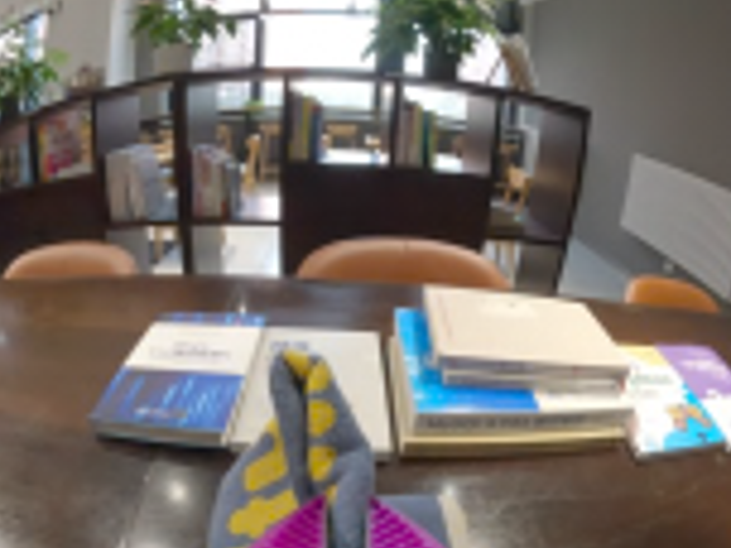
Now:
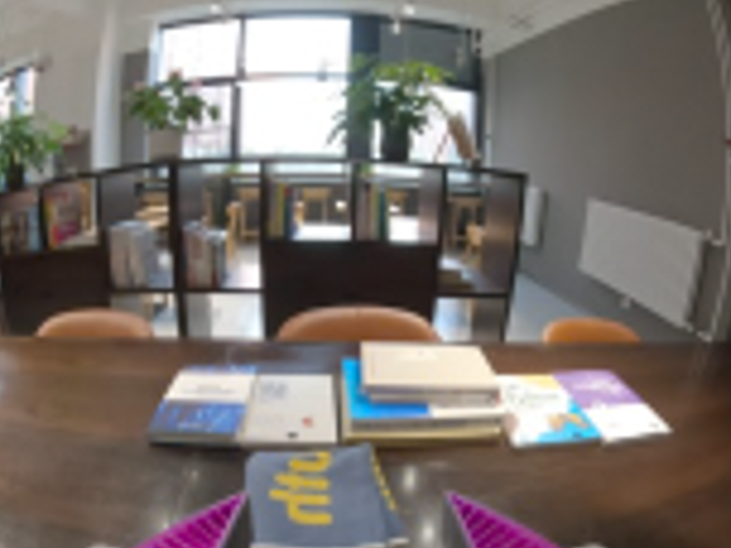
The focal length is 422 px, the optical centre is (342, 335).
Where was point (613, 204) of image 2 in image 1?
[661, 162]
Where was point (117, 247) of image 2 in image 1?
[115, 175]
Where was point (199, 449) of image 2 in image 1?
[169, 450]
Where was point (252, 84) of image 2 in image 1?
[276, 17]
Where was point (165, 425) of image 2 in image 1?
[118, 410]
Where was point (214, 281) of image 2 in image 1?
[225, 210]
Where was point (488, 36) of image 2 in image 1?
out of view
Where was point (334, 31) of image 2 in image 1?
out of view
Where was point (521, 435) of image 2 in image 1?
[646, 438]
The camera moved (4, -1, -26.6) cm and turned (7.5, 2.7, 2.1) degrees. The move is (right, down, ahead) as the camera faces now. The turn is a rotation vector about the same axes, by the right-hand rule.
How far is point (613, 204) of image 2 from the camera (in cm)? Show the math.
Match in image 1: (661, 162)
Lens distortion: too large to triangulate
Depth by eye: about 293.6 cm
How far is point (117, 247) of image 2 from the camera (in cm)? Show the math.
Match in image 1: (115, 175)
Lens distortion: too large to triangulate
Depth by eye: about 169.5 cm
